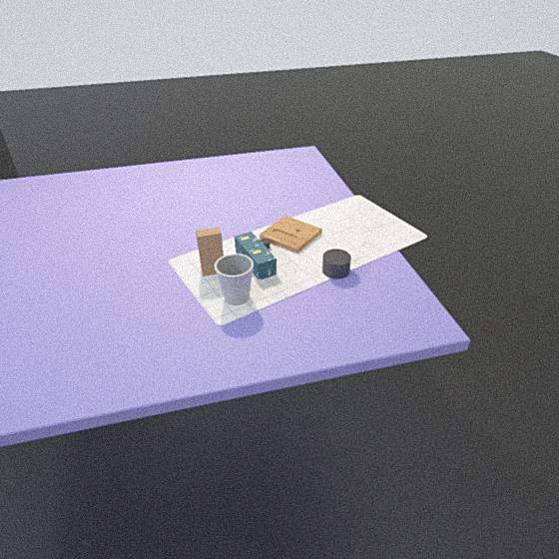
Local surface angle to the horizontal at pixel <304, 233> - 0 deg
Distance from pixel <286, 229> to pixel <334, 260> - 186mm
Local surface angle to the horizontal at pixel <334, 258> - 0 deg
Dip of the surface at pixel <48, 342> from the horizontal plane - 0 deg
